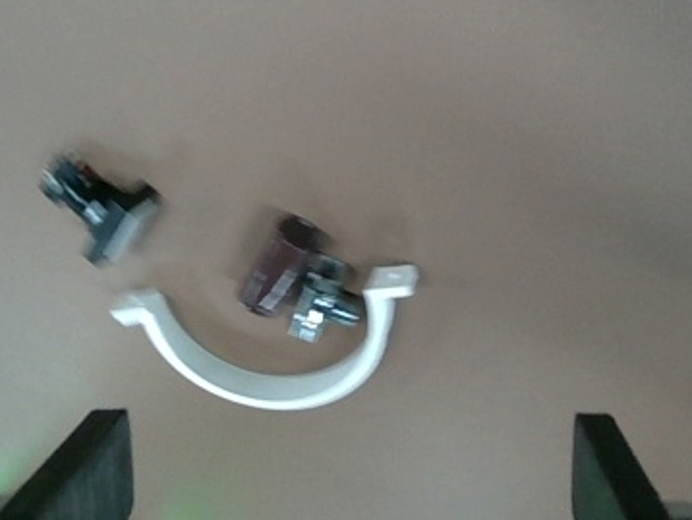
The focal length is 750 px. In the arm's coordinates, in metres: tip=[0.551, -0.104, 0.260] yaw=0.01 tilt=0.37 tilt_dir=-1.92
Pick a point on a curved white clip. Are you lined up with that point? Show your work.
Curved white clip: pixel (273, 393)
Going straight down, the gripper lands at: (443, 77)
Error right in the picture ≈ -0.114 m
Error up in the picture ≈ -0.225 m
Picture right, in the arm's axes = (cos(yaw), sin(yaw)) = (cos(0.01), sin(0.01)) = (1.000, 0.010)
Picture up, in the arm's axes = (-sin(yaw), cos(yaw)) = (-0.010, 1.000)
Move = error right · picture right + error up · picture up = -0.114 · (1.000, 0.010) + (-0.225) · (-0.010, 1.000) = (-0.112, -0.226) m
New position = tip + move = (0.551, -0.104) + (-0.112, -0.226) = (0.439, -0.330) m
Length of the move = √((-0.112)² + (-0.226)²) = 0.252 m
Lined up (within 0.02 m)? 0.252 ≥ 0.02, so no
